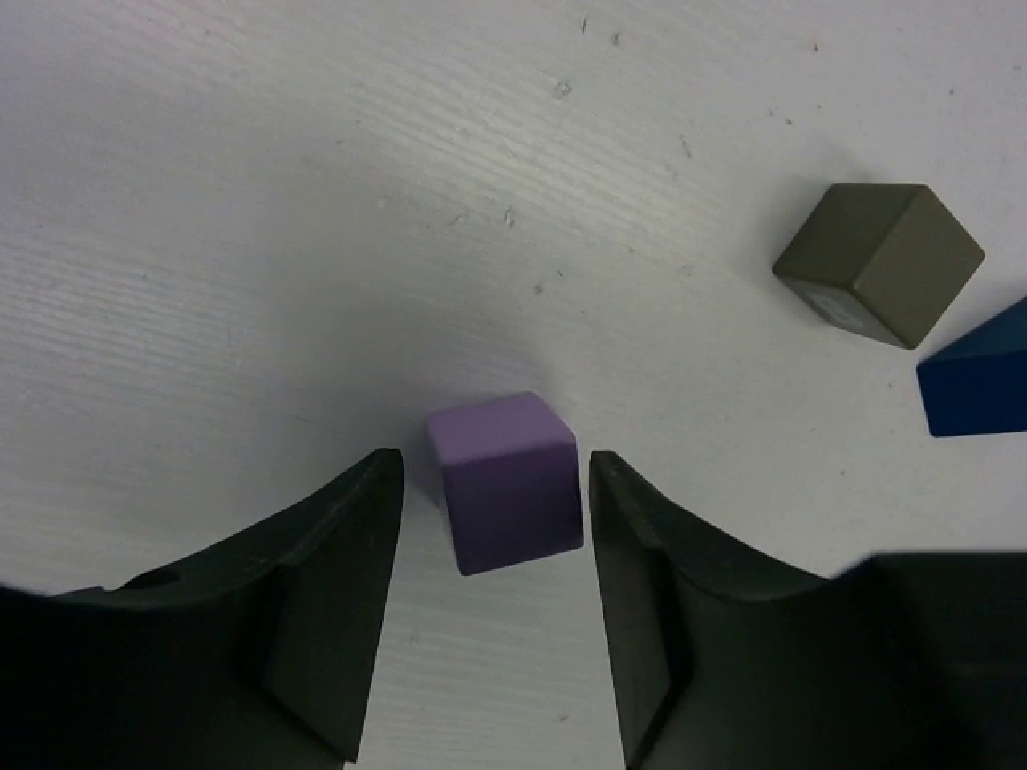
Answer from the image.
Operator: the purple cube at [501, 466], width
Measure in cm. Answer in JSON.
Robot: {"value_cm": 2.8}
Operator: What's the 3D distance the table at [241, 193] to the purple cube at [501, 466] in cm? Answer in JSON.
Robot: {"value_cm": 7.8}
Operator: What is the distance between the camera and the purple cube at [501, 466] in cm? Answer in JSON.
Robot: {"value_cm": 12.9}
